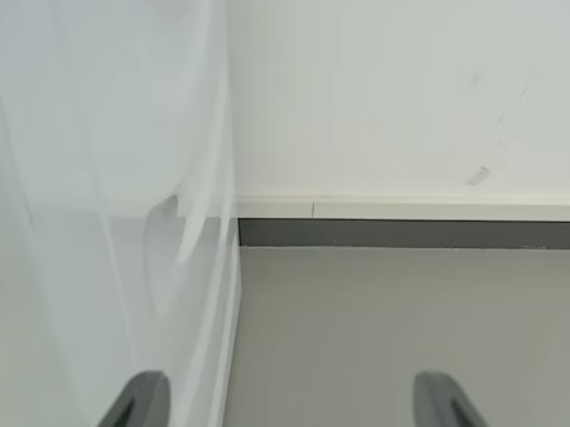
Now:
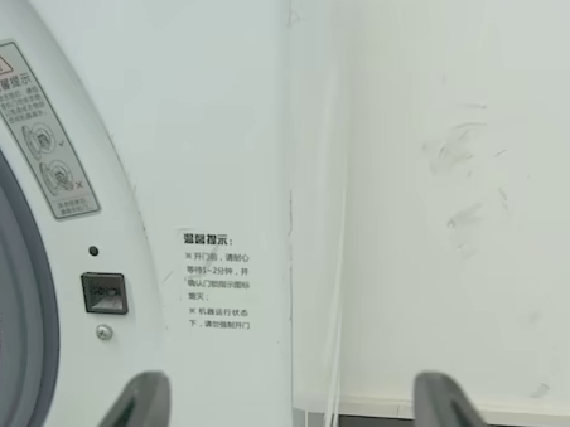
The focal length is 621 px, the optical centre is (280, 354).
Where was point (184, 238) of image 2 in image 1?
out of view
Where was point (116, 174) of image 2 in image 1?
out of view
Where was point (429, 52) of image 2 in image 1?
out of view
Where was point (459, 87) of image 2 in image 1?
out of view
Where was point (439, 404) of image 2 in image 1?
on the gripper
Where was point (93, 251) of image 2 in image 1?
out of view
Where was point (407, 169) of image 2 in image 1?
out of view
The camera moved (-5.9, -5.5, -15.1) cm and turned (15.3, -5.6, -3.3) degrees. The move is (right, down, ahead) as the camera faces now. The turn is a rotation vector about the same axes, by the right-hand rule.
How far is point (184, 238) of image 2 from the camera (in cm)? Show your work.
Match in image 1: out of view, so can't triangulate
Depth ≈ 28.1 cm
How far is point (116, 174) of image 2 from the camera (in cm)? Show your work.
Match in image 1: out of view, so can't triangulate
Depth ≈ 29.1 cm
